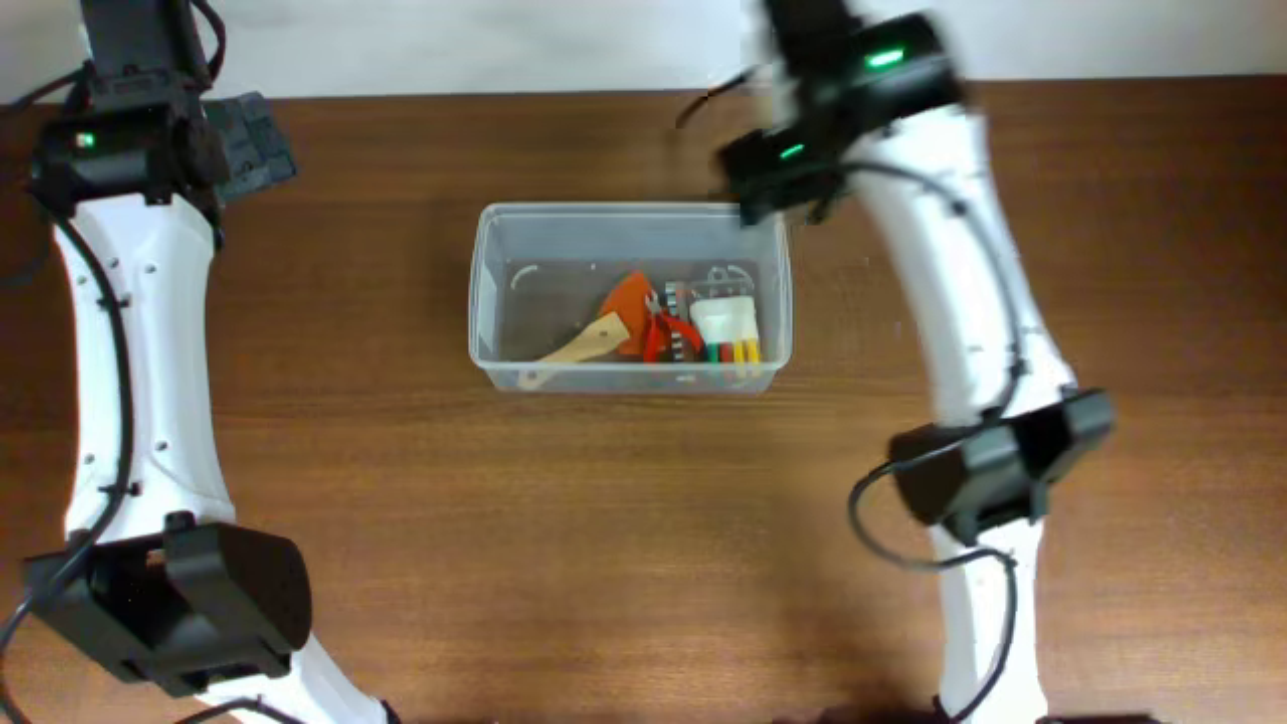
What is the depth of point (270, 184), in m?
0.679
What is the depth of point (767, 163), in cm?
70.1
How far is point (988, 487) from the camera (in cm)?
53.9
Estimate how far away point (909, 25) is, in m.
0.525
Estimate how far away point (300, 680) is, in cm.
54.8
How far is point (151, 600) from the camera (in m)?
0.477
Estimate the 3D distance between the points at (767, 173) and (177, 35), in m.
0.406
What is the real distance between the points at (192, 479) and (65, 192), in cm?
16.9
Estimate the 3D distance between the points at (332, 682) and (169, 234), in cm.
31.4
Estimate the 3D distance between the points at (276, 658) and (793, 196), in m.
0.471
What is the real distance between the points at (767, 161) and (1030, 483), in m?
0.301
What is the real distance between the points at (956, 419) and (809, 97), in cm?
21.2
